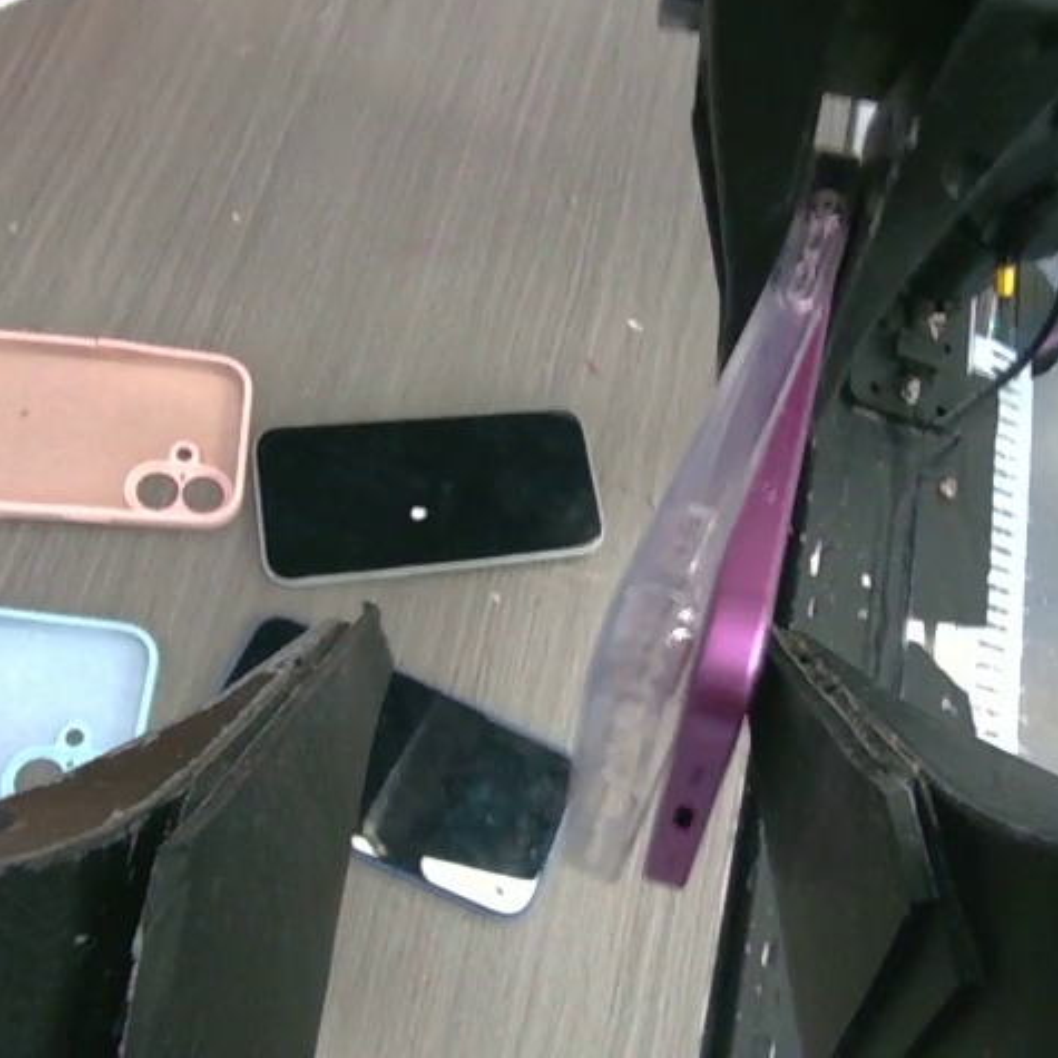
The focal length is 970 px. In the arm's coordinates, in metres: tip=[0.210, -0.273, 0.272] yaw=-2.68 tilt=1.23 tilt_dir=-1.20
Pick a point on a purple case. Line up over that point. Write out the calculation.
Purple case: at (725, 678)
Where the gripper would land: (410, 784)
Offset right in the image ≈ 0.016 m
Offset up in the image ≈ -0.009 m (measured in the arm's xy plane; from this camera angle, the point appears above the landing spot)
Image right, in the arm's axes = (cos(yaw), sin(yaw)) = (cos(-2.68), sin(-2.68)) = (-0.895, -0.445)
Image up, in the arm's axes = (-sin(yaw), cos(yaw)) = (0.445, -0.895)
Move = offset right · image right + offset up · image up = 0.016 · (-0.895, -0.445) + (-0.009) · (0.445, -0.895) = (-0.018, 0.001) m
Goal = tip + move = (0.210, -0.273) + (-0.018, 0.001) = (0.192, -0.272) m
Distance to move = √((-0.018)² + 0.001²) = 0.018 m
Already lined up (within 0.02 m)? 0.018 < 0.02, so yes
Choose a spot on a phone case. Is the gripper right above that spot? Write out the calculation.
Phone case: at (10, 424)
Where the gripper would land: (410, 784)
Offset right in the image ≈ -0.166 m
Offset up in the image ≈ 0.135 m
Image right, in the arm's axes = (cos(yaw), sin(yaw)) = (cos(-2.68), sin(-2.68)) = (-0.895, -0.445)
Image up, in the arm's axes = (-sin(yaw), cos(yaw)) = (0.445, -0.895)
Move = offset right · image right + offset up · image up = -0.166 · (-0.895, -0.445) + 0.135 · (0.445, -0.895) = (0.209, -0.047) m
Goal = tip + move = (0.210, -0.273) + (0.209, -0.047) = (0.419, -0.320) m
Distance to move = √(0.209² + (-0.047)²) = 0.214 m
Lined up (within 0.02 m)? 0.214 ≥ 0.02, so no
